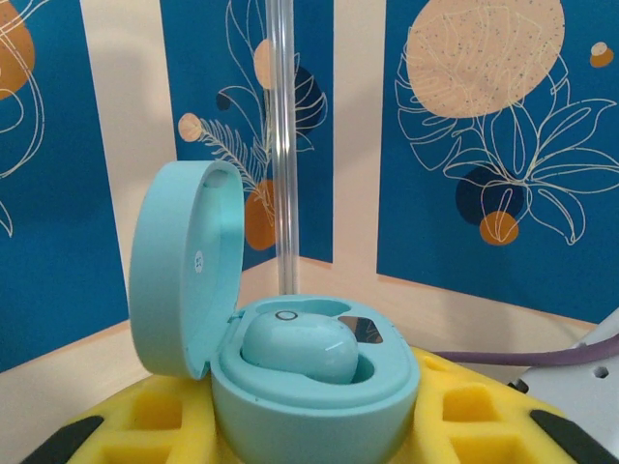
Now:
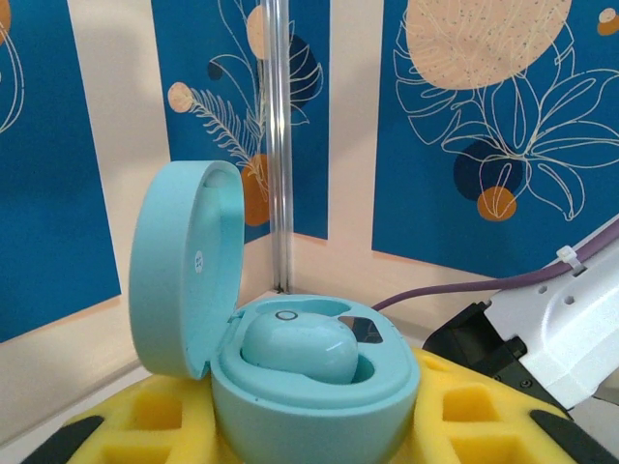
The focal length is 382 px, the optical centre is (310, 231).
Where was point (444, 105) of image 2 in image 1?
[445, 133]
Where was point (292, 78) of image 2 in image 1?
[297, 107]
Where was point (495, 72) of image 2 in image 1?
[493, 101]
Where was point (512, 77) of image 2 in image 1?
[510, 106]
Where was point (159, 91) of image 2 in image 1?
[169, 122]
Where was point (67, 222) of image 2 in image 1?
[79, 249]
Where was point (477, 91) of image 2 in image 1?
[476, 119]
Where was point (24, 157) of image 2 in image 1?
[42, 186]
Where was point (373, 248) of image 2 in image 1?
[378, 272]
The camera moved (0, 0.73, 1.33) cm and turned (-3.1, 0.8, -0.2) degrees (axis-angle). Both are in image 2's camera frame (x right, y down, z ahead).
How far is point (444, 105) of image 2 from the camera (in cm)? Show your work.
Match in image 1: (445, 133)
Lens distortion: small
Without the rotation = (445, 133) rotated by (3.1, -0.8, 0.2) degrees = (441, 112)
Disparity in y = 112 - 105 = 7 px, too small to triangulate
Estimated depth ≈ 65.2 cm
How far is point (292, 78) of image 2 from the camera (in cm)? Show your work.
Match in image 1: (297, 107)
Lens distortion: small
Without the rotation = (297, 107) rotated by (3.1, -0.8, 0.2) degrees = (292, 84)
Disparity in y = 84 - 78 = 6 px, too small to triangulate
Estimated depth ≈ 81.3 cm
